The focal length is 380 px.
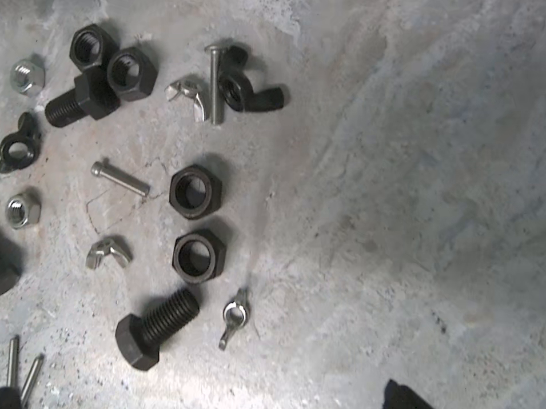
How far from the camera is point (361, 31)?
187 mm

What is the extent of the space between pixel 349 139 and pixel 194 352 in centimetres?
12.4

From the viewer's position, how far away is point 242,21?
19.5 centimetres

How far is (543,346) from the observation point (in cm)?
17.7

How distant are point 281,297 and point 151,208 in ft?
0.262

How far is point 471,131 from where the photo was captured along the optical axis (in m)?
0.181

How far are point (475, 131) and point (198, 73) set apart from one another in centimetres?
12.7

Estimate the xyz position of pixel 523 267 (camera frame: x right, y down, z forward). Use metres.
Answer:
(0.095, 0.023, 0.178)

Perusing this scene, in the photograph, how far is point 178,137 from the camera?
7.87 inches

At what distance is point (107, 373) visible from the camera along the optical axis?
0.668 ft

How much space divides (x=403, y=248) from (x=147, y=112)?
0.462ft

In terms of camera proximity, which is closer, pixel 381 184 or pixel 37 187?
pixel 381 184

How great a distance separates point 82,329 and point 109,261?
0.136 feet

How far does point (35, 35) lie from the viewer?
21.4 centimetres

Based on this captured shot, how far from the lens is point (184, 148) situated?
0.200 m

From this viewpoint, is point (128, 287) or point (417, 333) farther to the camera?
point (128, 287)

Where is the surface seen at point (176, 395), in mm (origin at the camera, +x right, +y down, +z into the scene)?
(-51, 93, 198)

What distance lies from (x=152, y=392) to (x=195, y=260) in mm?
71

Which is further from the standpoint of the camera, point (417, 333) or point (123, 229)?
point (123, 229)

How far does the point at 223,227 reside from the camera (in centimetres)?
19.6

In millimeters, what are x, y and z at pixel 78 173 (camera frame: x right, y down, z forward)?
(-115, -17, 209)
